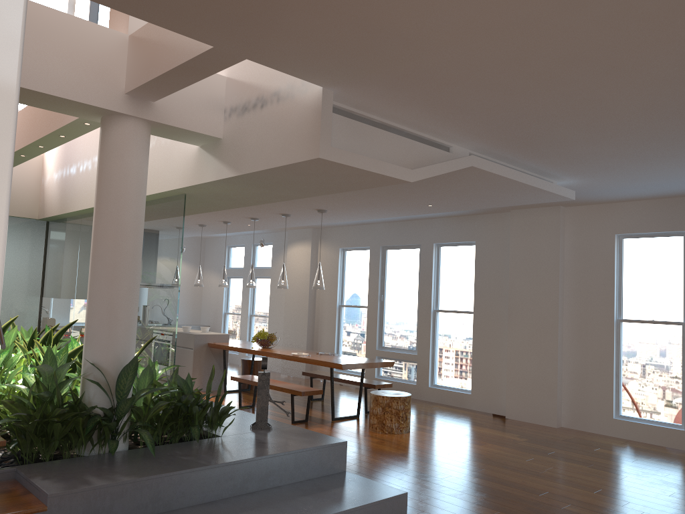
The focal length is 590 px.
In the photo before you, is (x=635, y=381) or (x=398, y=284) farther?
(x=398, y=284)

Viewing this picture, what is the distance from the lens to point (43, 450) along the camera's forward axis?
12.1 ft

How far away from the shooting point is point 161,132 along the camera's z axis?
4.36m

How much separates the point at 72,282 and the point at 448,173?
4.53m

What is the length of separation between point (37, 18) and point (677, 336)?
6.62m

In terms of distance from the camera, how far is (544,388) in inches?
287

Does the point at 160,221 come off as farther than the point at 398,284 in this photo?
No

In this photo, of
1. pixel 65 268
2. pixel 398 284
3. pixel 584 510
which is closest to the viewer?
pixel 584 510

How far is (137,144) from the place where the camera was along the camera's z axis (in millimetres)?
4006

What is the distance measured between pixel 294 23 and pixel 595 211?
547 centimetres

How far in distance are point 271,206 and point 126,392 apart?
380 centimetres

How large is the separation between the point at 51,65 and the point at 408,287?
6.53 m

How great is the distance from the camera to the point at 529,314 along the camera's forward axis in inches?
296

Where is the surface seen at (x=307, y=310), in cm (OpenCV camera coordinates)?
(-63, 97, 1068)

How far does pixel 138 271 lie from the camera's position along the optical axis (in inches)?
159

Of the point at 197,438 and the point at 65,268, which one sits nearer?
the point at 197,438

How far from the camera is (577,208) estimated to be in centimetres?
732

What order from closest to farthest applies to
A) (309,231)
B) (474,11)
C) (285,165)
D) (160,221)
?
(474,11), (285,165), (160,221), (309,231)

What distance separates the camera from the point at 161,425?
4.06 meters

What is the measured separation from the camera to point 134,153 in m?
3.99

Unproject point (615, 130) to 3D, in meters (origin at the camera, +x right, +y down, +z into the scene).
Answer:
(1.95, -0.90, 4.24)

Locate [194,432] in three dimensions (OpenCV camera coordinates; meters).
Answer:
(-1.03, 1.22, 4.14)

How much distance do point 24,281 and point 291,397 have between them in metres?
3.75
